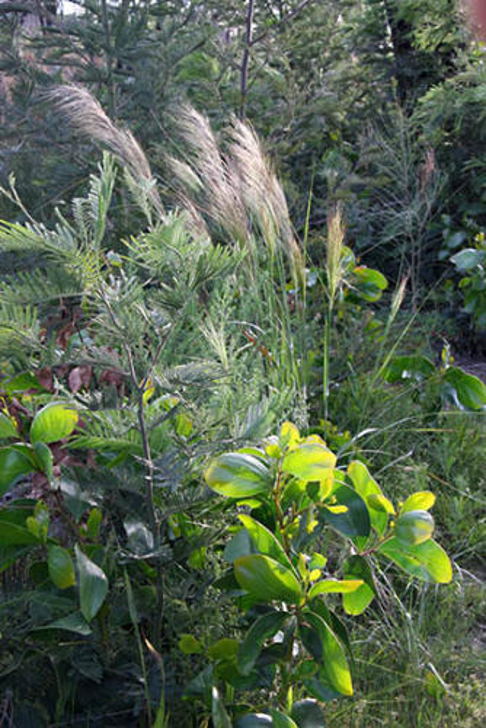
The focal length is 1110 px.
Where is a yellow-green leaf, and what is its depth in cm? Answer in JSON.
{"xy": [237, 475], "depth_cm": 155.2}
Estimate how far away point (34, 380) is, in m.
1.933
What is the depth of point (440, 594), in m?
2.300
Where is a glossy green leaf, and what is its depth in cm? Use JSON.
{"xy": [331, 654], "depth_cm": 149.6}
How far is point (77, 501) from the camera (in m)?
1.649
